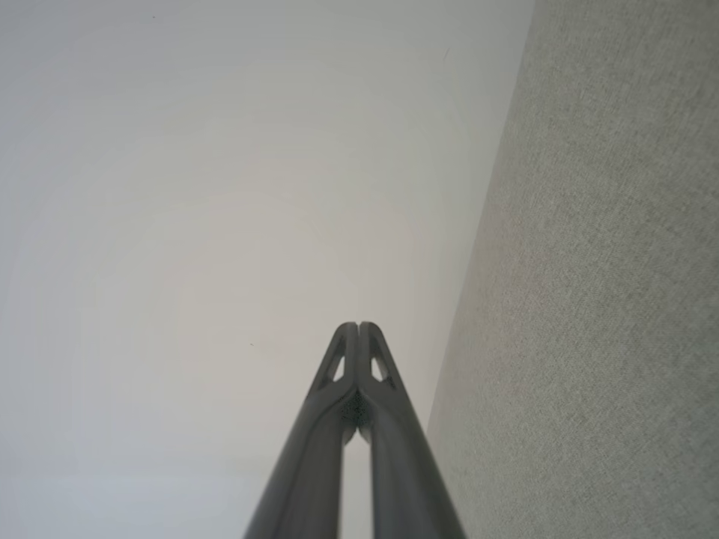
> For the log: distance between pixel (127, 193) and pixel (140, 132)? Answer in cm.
10cm.
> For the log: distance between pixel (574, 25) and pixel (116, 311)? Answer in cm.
72cm.
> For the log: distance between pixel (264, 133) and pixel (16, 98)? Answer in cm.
33cm.
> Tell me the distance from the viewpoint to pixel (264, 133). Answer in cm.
52cm.
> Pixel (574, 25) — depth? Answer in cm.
20cm.
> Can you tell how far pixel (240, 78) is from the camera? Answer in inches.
19in.
